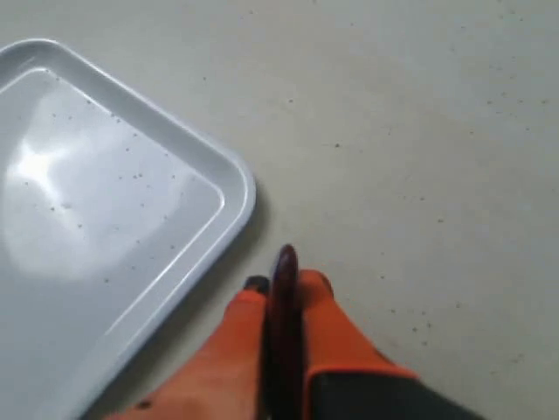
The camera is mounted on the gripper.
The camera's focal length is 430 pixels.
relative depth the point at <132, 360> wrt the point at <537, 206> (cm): -3
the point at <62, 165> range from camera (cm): 24
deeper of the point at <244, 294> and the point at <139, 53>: point at <139, 53>
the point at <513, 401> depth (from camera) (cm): 18
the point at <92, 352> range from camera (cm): 19
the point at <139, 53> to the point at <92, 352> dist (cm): 18
